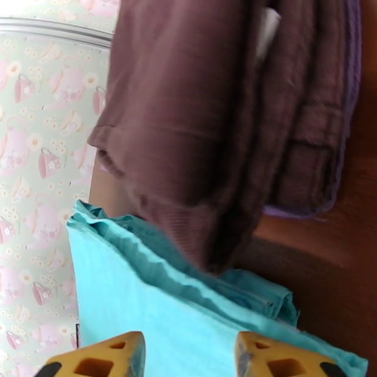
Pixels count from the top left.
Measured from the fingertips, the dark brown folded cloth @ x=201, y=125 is 7 centimeters away.
